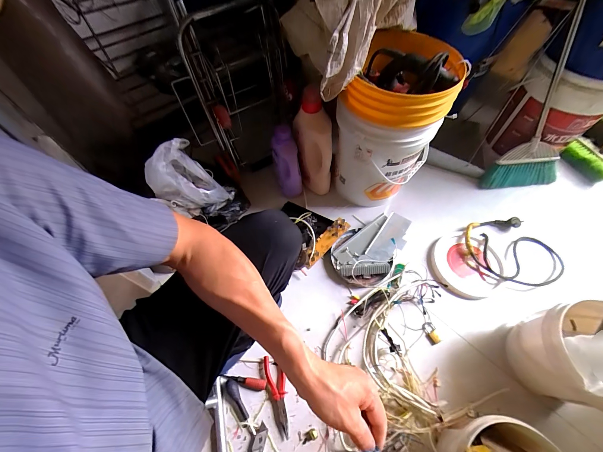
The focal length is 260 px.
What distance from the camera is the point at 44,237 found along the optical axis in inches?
7.68

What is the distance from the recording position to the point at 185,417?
37.1cm

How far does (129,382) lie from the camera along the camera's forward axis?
0.866ft

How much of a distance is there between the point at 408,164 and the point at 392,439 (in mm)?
739

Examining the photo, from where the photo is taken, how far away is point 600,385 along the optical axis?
0.510 m

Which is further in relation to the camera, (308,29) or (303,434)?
(303,434)

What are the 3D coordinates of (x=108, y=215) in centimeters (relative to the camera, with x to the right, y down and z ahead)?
(-18.2, -1.0, 24.9)

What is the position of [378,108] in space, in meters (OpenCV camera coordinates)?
(0.184, -0.282, 0.633)

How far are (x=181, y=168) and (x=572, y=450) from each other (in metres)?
1.258

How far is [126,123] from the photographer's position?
852 mm

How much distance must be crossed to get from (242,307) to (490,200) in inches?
41.47

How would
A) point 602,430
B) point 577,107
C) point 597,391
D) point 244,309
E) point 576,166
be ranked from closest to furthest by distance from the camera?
point 244,309
point 597,391
point 602,430
point 577,107
point 576,166

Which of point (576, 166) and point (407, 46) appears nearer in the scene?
point (407, 46)

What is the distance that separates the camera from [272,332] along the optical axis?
337 mm

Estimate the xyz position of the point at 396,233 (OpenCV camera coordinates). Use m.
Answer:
(0.321, 0.026, 0.894)

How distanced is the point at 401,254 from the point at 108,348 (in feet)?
2.639

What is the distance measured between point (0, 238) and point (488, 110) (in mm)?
1435

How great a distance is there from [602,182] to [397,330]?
109.8cm

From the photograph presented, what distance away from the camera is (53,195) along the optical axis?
0.209m

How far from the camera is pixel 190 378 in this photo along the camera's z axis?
0.391 metres

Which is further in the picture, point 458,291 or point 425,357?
point 458,291

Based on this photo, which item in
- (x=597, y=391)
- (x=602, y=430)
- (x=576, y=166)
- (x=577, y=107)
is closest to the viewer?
(x=597, y=391)

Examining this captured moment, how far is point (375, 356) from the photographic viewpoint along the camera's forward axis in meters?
0.728
